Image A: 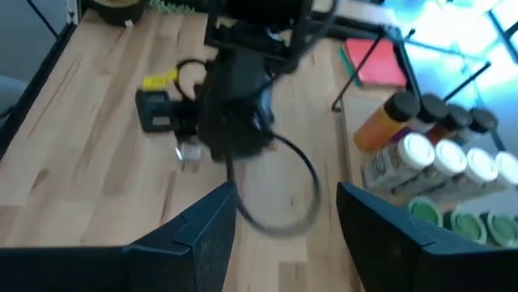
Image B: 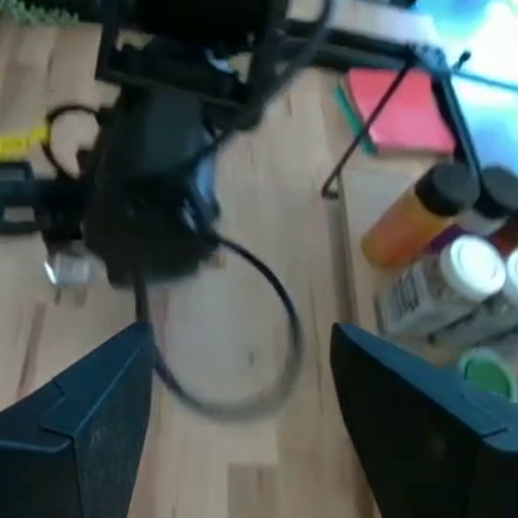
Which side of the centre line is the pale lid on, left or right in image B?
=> right
